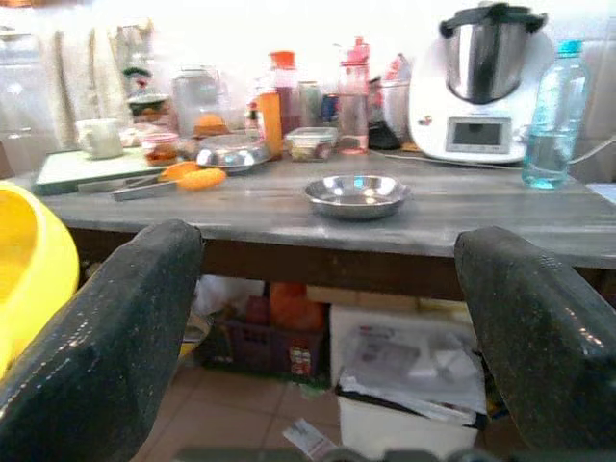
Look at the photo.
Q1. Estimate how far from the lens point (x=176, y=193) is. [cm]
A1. 68.6

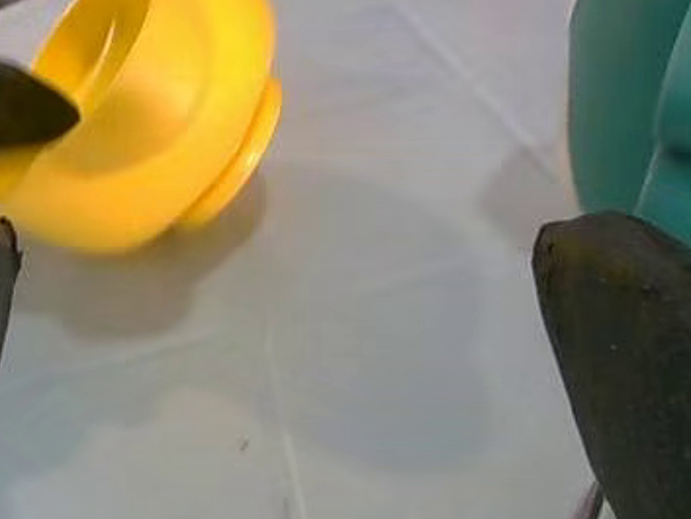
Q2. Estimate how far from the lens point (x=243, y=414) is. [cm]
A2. 19.5

